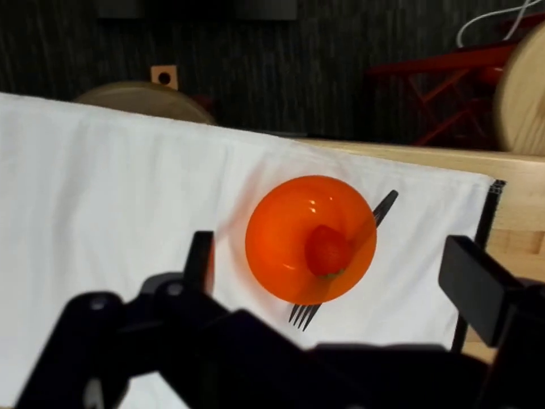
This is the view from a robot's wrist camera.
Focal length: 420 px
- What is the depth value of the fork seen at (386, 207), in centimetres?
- 42.3 centimetres.
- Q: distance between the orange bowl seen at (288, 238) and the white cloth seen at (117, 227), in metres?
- Somewhere around 0.162 metres.
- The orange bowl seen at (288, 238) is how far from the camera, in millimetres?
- Its depth is about 398 millimetres.
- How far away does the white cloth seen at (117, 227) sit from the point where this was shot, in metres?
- About 0.388 metres.
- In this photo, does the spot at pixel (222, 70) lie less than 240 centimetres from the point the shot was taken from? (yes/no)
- Yes
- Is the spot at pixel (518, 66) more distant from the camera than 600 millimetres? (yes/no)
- Yes
